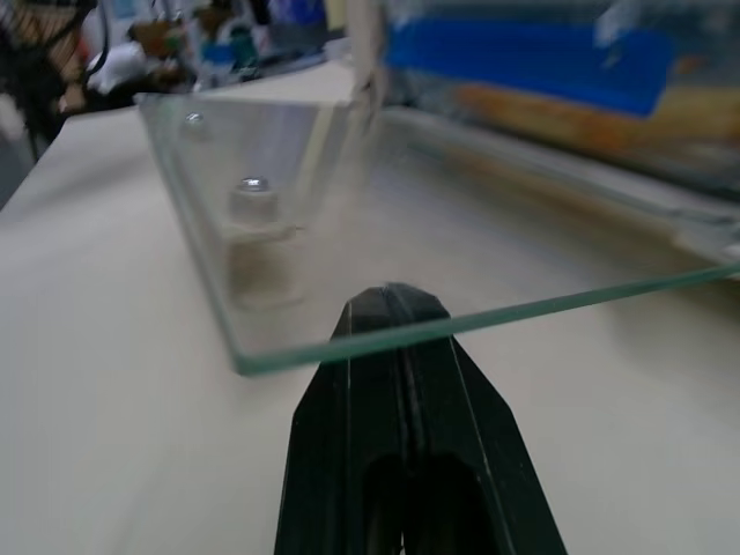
Input: In the actual world, pixel column 475, row 404 is how far from pixel column 494, row 426?
Output: ~0.4 cm
Input: How far is pixel column 415, row 390 from where the picture was taken?
Output: ~6.4 cm
Input: depth of pixel column 415, row 98
Output: ~29.0 cm
